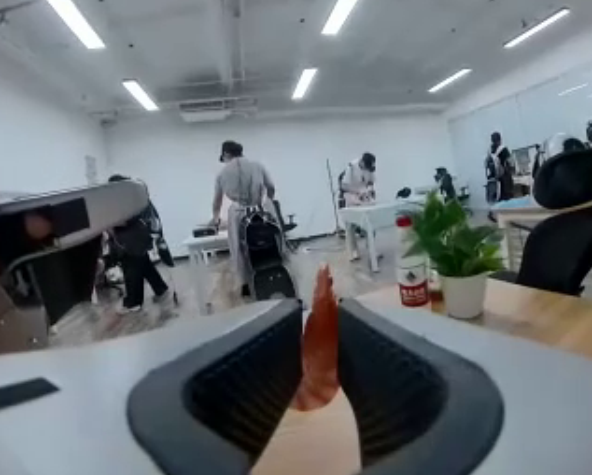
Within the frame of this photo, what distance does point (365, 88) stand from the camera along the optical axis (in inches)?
214.62

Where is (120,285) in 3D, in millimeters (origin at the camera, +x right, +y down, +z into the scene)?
(-2538, 784, 3934)

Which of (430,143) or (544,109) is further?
(430,143)

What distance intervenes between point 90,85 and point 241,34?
2.84 metres

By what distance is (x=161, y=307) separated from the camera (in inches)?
129.44

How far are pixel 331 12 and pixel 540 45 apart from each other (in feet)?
13.93

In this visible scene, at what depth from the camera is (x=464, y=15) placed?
325.4 centimetres

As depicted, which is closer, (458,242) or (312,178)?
(458,242)

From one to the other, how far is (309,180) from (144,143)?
3561mm

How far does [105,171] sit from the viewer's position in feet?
17.33

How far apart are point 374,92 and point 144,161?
5.16m

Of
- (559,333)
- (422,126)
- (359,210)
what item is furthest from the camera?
(422,126)

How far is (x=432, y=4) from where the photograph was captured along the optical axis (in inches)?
118.95

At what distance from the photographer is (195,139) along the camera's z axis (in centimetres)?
546.0

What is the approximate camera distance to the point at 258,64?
15.086ft

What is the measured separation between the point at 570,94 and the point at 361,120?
4.16 meters

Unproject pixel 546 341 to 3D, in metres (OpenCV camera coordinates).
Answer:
(0.443, 0.218, 0.415)

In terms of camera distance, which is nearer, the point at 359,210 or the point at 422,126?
the point at 359,210

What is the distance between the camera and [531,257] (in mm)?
651

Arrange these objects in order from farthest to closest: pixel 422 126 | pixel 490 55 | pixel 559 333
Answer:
pixel 422 126, pixel 490 55, pixel 559 333

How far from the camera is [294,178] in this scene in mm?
5864

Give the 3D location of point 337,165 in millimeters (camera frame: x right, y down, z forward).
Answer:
(886, -1531, 5916)

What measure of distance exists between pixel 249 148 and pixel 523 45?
5.88 metres
